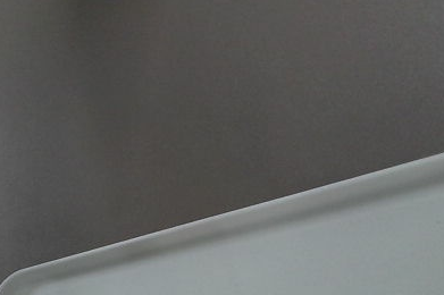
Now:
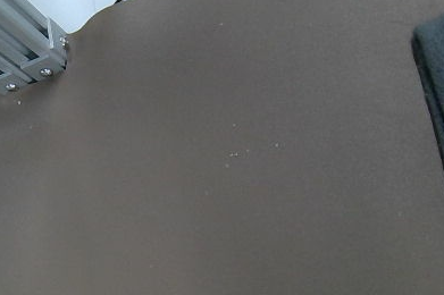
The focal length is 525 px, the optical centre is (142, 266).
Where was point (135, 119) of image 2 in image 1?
out of view
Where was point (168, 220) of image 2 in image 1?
out of view
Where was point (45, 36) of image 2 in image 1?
out of view
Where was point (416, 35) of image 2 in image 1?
out of view
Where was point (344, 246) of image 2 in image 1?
out of view
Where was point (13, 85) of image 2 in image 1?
out of view
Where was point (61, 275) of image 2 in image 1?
[208, 59]
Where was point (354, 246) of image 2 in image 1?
out of view
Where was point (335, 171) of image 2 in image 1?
out of view
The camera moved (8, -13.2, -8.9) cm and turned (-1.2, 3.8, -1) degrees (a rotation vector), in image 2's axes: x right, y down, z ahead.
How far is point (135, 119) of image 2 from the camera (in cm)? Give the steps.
In image 1: out of view, so can't triangulate
Depth ≈ 37.9 cm
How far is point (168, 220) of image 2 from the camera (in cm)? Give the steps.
In image 1: out of view, so can't triangulate
Depth ≈ 35.9 cm
